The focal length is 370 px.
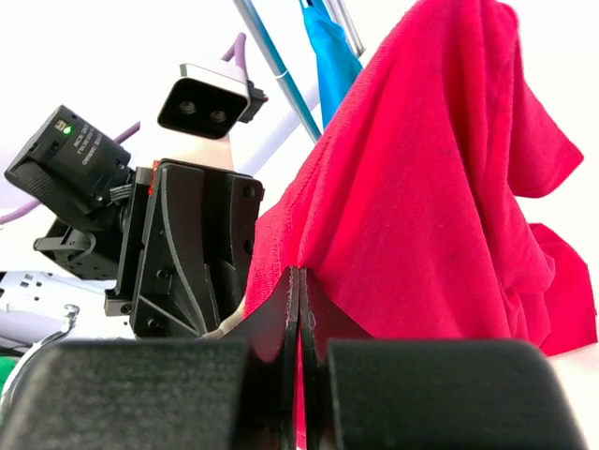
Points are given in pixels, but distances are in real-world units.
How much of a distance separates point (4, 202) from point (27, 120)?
0.510 feet

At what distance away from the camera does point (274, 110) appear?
2.917 ft

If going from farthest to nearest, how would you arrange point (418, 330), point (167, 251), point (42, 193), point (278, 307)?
1. point (42, 193)
2. point (167, 251)
3. point (418, 330)
4. point (278, 307)

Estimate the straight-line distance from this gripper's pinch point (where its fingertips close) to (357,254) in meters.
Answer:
0.03

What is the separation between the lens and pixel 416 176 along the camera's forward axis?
0.16 meters

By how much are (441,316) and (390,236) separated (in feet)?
0.19

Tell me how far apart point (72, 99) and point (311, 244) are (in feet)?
2.18

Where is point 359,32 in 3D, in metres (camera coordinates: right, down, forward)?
(0.144, -0.502, 0.930)

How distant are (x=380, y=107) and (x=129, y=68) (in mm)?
664

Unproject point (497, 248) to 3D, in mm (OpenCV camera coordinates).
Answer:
(111, 11, 207)

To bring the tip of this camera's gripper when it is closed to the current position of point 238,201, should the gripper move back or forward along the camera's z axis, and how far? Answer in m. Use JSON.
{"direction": "forward", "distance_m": 0.062}

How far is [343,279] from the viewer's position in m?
0.15

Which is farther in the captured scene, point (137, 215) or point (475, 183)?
point (137, 215)

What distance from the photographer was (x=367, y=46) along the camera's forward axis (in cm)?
95.6

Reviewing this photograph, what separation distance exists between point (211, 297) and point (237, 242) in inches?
1.44

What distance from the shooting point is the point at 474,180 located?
0.18m

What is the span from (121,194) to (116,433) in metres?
0.26

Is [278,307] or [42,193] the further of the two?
[42,193]

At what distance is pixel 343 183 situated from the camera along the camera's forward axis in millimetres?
146

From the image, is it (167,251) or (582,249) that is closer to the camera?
(167,251)

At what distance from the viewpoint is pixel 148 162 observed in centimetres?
20.0

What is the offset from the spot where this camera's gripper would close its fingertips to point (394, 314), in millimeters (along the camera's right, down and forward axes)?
(44, 20, 22)

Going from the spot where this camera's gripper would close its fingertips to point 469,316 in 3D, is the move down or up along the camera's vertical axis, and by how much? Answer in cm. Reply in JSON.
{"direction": "down", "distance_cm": 2.8}

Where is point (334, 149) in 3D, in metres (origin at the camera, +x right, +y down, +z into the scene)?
(0.012, -0.031, 0.142)

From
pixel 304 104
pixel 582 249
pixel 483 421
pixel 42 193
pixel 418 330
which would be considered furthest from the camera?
pixel 304 104

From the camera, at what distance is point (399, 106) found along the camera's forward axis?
0.15 m

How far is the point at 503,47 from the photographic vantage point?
0.16 m
